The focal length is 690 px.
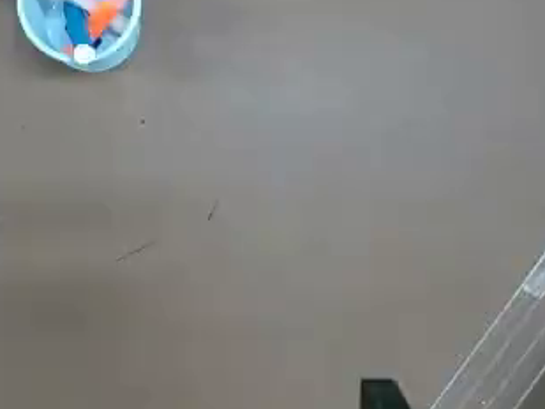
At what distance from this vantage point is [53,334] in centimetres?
58.8

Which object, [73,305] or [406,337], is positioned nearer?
[73,305]

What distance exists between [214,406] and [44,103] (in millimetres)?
303

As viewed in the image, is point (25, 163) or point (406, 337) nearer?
point (25, 163)

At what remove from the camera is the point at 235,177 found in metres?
0.597

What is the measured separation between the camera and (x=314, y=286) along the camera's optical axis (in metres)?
0.614

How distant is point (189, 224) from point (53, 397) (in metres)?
0.191

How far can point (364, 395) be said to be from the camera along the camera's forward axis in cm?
14.1

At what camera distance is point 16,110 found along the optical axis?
56.8cm

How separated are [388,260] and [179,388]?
0.216 metres

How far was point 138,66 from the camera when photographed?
578 mm

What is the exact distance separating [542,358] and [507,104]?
227 mm

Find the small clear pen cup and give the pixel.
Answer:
(78,2)

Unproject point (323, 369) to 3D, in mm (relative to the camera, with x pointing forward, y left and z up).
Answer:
(621, -43, -144)

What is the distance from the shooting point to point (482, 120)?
621 mm

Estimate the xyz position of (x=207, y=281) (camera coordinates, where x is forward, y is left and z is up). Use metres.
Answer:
(0.601, 0.058, -0.066)

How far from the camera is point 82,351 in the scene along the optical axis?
1.943 feet
